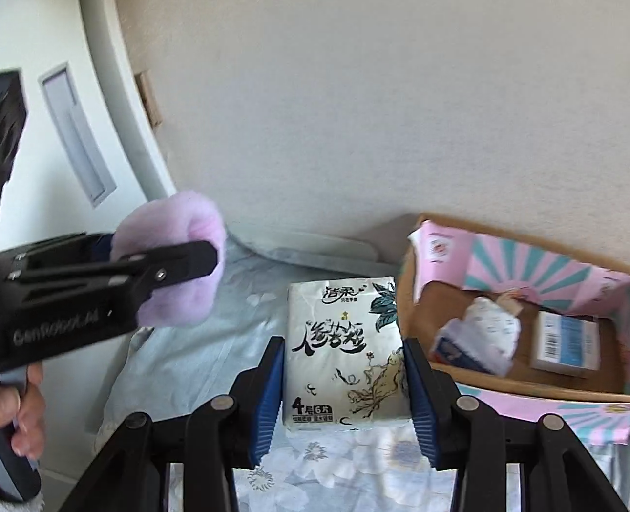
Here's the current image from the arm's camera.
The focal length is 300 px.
Tell me the distance from the camera to pixel (266, 402). Report lengths in millimeters. -> Roughly 81 mm
Do you think pixel (363, 329) or pixel (184, 288) is closer to the camera? -> Pixel (363, 329)
If I drew a straight line from pixel (281, 447) to pixel (546, 184), how long would it be in millimeters? -> Roughly 374 mm
Depth estimate for pixel (281, 447), please. Report lengths in millimeters. -> Roughly 247 mm
Distance between pixel (492, 152) and pixel (266, 402) please
Report lengths in millimeters. -> Roughly 281 mm
Find which of pixel (546, 184) and pixel (522, 226) lies farther from the camera. -> Pixel (522, 226)
